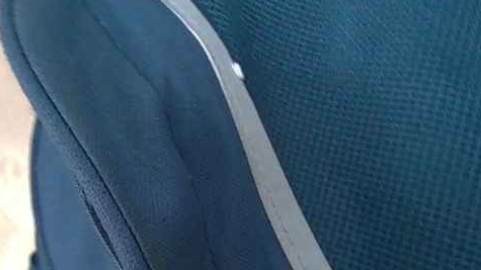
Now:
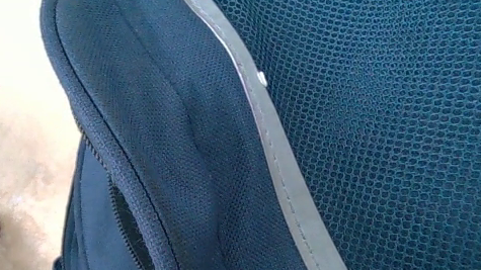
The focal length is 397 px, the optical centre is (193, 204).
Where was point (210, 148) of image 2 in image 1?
[183, 145]
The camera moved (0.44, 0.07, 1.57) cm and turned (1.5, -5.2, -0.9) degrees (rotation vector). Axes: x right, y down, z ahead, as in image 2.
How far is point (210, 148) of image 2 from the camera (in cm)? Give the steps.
Same point in image 1: (183, 145)
Lens distortion: small
With the camera's turn undone = (183, 145) rotated by (-1.5, 5.2, 0.9) degrees = (220, 156)
Disparity in x = 220 - 210 = 10 px
Pixels from centre = 220 - 193 = 27 px
Depth = (focal length · move right - pixels from centre · move ahead) / disparity = (397 · 0.44 - 27 · 1.57) / 10 = (174.68 - 42.39) / 10 = 132.29 / 10 = 13.2 cm
